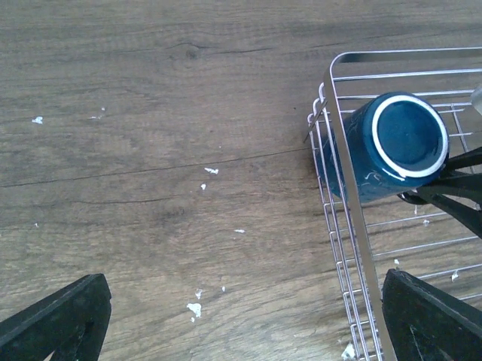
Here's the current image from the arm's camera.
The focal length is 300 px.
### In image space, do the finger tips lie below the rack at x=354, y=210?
yes

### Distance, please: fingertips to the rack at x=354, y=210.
about 15.2 cm

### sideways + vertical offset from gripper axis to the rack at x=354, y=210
right 8.2 cm / down 4.1 cm

